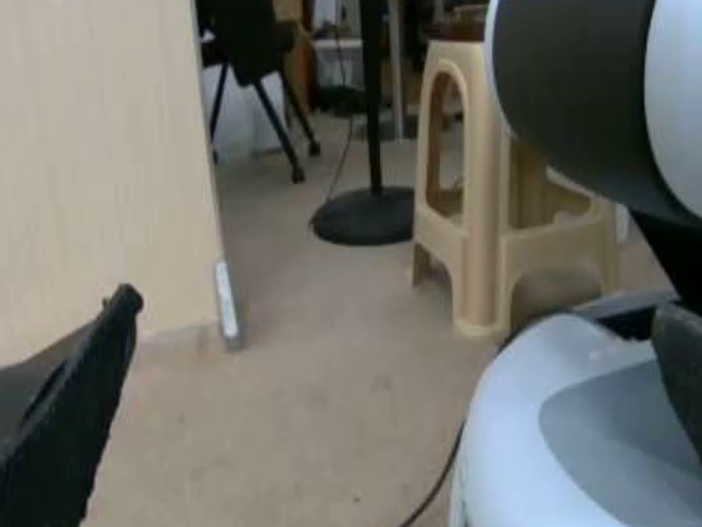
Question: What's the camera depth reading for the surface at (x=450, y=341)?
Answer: ~1.16 metres

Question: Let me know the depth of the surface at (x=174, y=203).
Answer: ~1.24 metres

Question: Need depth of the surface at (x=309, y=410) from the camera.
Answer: ~1.00 metres

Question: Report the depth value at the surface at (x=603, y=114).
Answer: ~0.32 metres

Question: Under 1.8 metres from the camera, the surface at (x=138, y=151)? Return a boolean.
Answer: True

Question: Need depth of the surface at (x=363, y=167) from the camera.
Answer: ~2.40 metres

